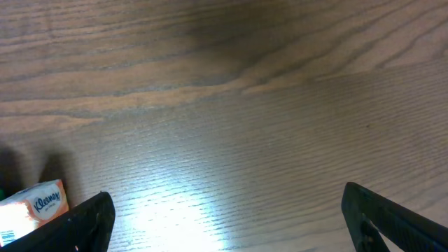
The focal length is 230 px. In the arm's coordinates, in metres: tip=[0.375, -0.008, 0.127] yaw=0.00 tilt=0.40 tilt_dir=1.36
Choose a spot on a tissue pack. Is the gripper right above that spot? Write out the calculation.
Tissue pack: pixel (35, 203)
Going straight down, the gripper lands at: (210, 155)
Gap right in the picture ≈ -0.141 m
Gap up in the picture ≈ -0.031 m
Picture right, in the arm's axes = (cos(yaw), sin(yaw)) = (cos(0.00), sin(0.00)) = (1.000, 0.000)
Picture up, in the arm's axes = (-sin(yaw), cos(yaw)) = (0.000, 1.000)
Move = gap right × picture right + gap up × picture up = -0.141 × (1.000, 0.000) + (-0.031) × (0.000, 1.000) = (-0.141, -0.031) m
New position = tip + move = (0.375, -0.008) + (-0.141, -0.031) = (0.234, -0.039) m
Distance to move = √((-0.141)² + (-0.031)²) = 0.144 m
Lined up (within 0.02 m)? 0.144 ≥ 0.02, so no
